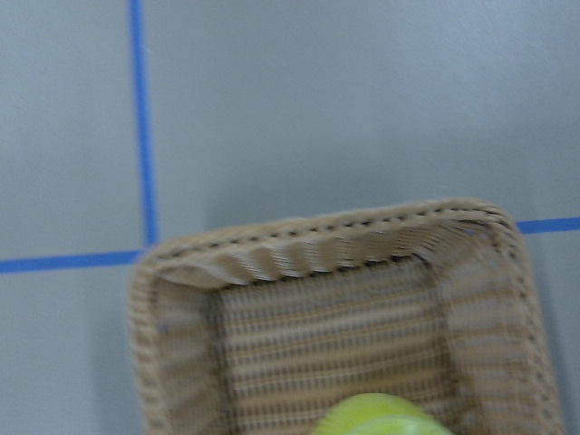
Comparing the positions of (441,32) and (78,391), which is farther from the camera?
(441,32)

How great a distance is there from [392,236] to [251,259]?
0.318 feet

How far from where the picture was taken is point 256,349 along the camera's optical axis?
0.321 m

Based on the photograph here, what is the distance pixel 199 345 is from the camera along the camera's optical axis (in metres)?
0.310

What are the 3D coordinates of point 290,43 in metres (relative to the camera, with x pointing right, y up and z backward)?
(0.000, 0.154, -0.366)

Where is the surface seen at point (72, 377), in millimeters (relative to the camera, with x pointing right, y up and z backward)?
(-172, -125, -330)

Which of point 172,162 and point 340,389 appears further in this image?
point 172,162

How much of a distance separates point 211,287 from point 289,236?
8.7 centimetres

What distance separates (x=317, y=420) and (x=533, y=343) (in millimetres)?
159

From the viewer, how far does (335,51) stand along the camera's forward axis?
36.5 centimetres

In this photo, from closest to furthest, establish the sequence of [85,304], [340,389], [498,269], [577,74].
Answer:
[498,269]
[340,389]
[85,304]
[577,74]

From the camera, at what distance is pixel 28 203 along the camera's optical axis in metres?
0.350

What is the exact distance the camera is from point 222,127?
0.357m

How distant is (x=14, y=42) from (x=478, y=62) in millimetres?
407

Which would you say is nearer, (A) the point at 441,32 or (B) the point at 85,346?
(B) the point at 85,346

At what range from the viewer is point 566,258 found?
0.340 meters

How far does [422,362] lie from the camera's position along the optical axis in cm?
31.7

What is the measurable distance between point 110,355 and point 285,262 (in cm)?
16.3

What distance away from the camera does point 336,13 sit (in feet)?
1.213

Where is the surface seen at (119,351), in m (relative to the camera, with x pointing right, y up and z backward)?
(-0.135, -0.104, -0.333)

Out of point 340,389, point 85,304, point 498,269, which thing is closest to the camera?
point 498,269

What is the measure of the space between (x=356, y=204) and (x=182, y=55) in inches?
7.81

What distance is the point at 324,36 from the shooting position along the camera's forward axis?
367 mm
